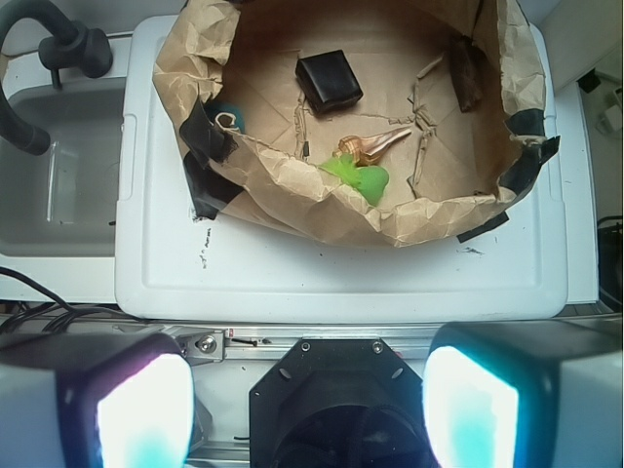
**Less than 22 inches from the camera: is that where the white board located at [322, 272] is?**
Yes.

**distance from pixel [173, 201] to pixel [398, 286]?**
8.5 inches.

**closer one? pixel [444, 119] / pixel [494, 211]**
Pixel [494, 211].

